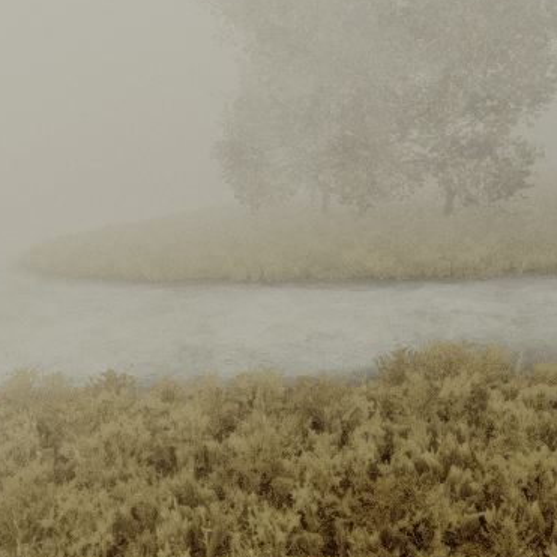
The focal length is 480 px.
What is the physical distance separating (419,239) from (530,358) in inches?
394

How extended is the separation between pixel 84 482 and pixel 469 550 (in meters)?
3.98

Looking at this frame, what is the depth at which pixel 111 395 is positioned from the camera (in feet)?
21.9

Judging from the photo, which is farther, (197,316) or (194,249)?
(194,249)

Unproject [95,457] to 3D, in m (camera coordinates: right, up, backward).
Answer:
(-2.06, -2.02, -5.21)

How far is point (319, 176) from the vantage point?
24582 mm

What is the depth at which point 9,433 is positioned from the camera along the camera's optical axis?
5.69 m

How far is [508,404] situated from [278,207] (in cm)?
2894

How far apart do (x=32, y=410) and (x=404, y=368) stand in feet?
17.6

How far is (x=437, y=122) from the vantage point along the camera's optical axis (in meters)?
18.2

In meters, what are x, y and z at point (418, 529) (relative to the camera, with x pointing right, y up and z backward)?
(1.29, -2.32, -4.28)

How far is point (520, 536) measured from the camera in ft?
12.6

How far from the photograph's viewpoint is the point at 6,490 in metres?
4.14

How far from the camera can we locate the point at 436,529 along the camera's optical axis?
3.72 m

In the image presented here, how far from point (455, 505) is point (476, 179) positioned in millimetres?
16406

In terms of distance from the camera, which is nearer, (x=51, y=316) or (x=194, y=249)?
(x=51, y=316)

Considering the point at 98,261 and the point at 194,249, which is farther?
the point at 194,249

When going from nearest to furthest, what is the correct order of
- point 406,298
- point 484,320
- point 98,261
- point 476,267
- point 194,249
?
point 484,320
point 406,298
point 476,267
point 98,261
point 194,249

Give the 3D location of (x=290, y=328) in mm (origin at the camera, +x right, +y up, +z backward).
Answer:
(260, -1136, -10606)

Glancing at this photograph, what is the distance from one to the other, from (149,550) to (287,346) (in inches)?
225

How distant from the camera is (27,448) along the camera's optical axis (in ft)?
18.3

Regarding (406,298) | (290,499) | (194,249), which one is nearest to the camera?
(290,499)

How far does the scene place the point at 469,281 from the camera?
41.9ft
